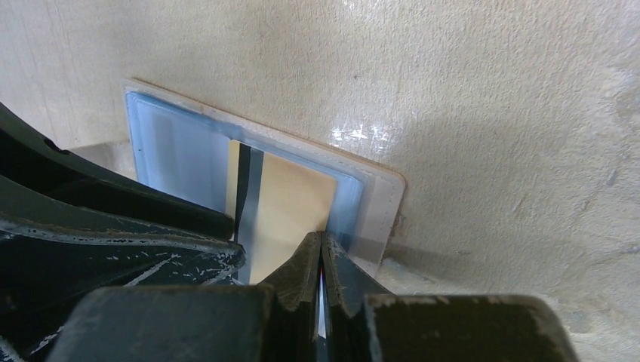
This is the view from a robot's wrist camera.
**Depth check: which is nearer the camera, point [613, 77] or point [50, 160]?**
point [613, 77]

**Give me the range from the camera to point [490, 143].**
approximately 10.6 cm

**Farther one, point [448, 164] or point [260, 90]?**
point [260, 90]

